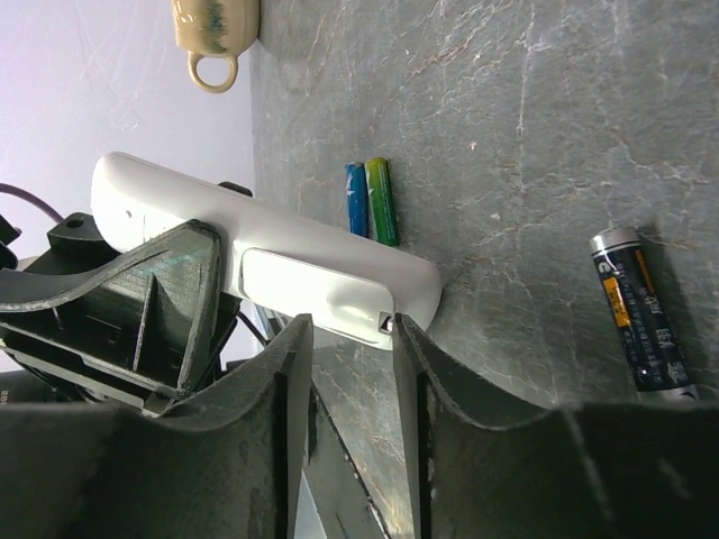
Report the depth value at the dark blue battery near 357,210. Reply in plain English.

23.3 cm.

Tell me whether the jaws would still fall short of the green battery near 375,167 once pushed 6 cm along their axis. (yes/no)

Yes.

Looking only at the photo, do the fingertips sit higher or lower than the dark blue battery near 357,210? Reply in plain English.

The fingertips are lower in the photo.

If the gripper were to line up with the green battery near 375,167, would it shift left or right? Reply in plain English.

Looks like right.

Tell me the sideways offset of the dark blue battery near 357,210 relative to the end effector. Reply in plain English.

Roughly 0.4 cm right for the dark blue battery near 357,210.

